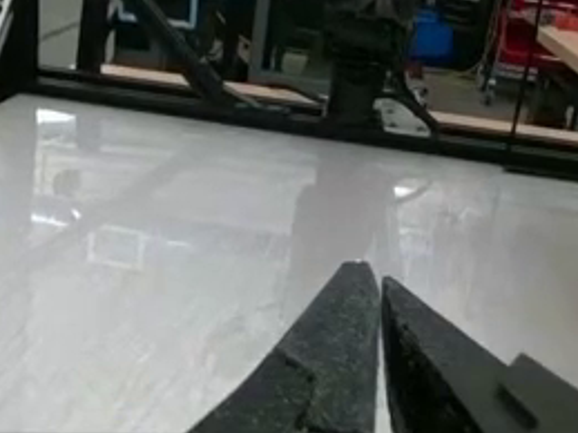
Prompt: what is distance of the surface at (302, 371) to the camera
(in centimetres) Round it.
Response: 7 cm

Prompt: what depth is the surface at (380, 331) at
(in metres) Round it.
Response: 0.09 m

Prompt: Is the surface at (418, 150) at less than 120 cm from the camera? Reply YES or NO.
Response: YES

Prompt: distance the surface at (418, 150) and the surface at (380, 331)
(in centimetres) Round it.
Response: 67 cm

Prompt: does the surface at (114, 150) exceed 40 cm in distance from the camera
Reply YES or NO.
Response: YES

